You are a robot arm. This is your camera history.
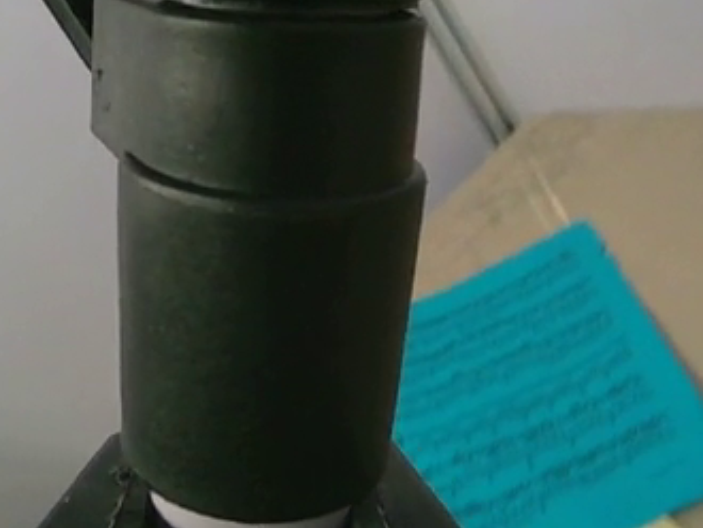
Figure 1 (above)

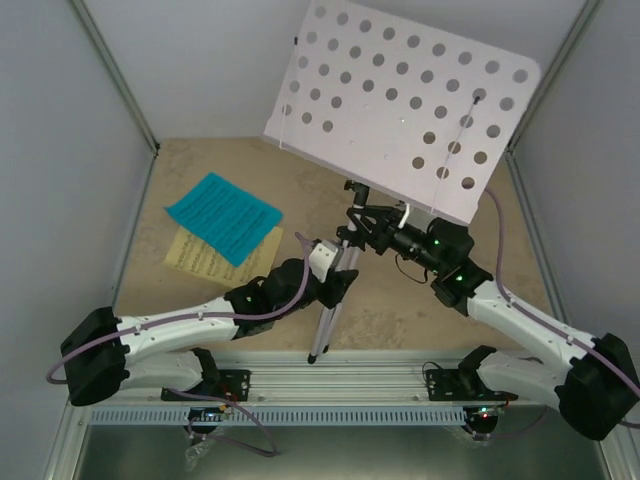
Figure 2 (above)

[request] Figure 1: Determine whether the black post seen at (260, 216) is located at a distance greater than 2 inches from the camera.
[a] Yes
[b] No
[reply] a
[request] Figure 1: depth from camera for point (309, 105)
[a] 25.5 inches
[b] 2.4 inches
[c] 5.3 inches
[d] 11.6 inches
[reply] b
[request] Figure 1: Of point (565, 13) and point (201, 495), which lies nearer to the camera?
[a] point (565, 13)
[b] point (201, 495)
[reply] b
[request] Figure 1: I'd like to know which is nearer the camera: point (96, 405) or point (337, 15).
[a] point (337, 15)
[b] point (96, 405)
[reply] a
